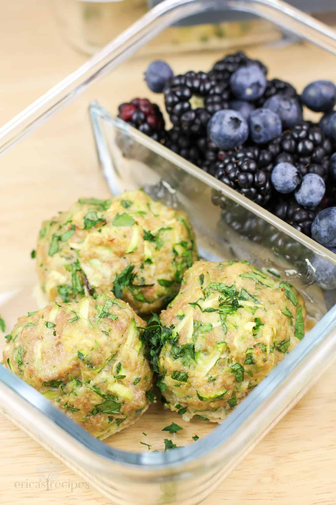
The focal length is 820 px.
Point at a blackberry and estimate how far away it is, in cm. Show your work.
Position in the image: (192, 98)
Edges: (172, 124), (214, 80)
Size in pixels = √((214 − 172)² + (124 − 80)²) = 61 px
Actual size ≈ 2.2 cm
Depth = focal length × actual size / size in pixels = 820 × 2.2 / 61 = 29.6 cm
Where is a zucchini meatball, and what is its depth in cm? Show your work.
Position in the image: (116, 251)
Edges: (36, 255), (195, 246)
Size in pixels = √((195 − 36)² + (255 − 246)²) = 159 px
Actual size ≈ 5.2 cm
Depth = focal length × actual size / size in pixels = 820 × 5.2 / 159 = 26.8 cm
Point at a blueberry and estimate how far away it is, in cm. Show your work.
Position in the image: (228, 129)
Edges: (207, 126), (248, 133)
Size in pixels = √((248 − 207)² + (133 − 126)²) = 42 px
Actual size ≈ 1.4 cm
Depth = focal length × actual size / size in pixels = 820 × 1.4 / 42 = 27.3 cm
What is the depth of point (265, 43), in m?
0.392
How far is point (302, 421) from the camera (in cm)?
25.6
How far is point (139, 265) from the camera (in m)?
0.264
